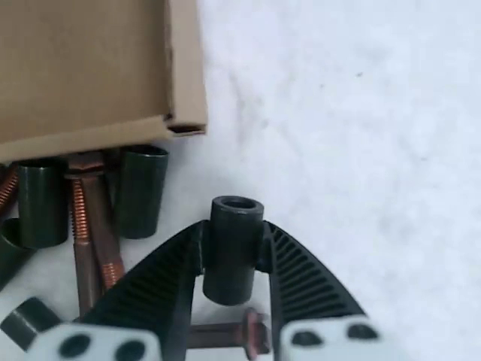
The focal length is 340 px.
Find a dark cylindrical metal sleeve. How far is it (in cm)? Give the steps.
Position in the image: (236, 216)
Opposite edges: (221, 304), (241, 197)
Span in pixels = √((241 − 221)² + (304 − 197)²) = 109 px
True span ≈ 4.0 cm
Distance from the camera = focal length × true span ÷ span in pixels = 340 × 4.0 ÷ 109 = 12.5 cm
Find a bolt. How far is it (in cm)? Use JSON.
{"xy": [248, 335], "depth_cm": 13.9}
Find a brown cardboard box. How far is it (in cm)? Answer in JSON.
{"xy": [99, 73], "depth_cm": 13.6}
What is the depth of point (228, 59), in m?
0.127
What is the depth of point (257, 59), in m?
0.126
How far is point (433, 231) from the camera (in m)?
0.129
